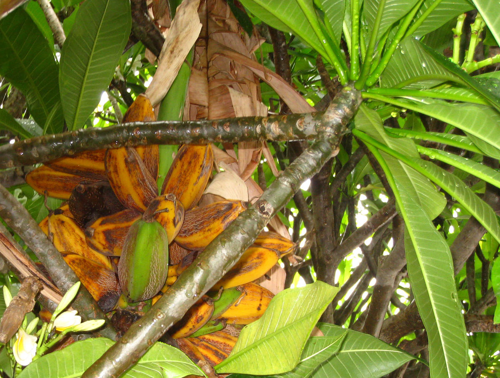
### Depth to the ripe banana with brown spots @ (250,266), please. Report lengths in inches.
37.4

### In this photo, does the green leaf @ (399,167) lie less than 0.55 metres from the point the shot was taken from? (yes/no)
no

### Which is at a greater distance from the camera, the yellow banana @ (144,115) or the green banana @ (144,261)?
yellow banana

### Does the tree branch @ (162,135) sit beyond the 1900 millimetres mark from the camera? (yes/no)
no

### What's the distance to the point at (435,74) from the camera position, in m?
0.960

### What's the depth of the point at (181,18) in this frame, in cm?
105.9

